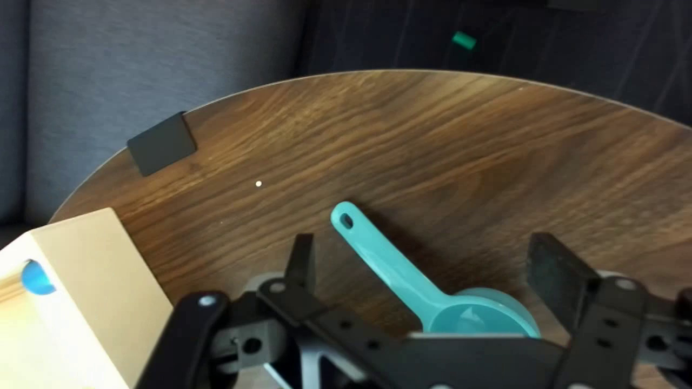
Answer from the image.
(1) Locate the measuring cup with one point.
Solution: (393, 265)
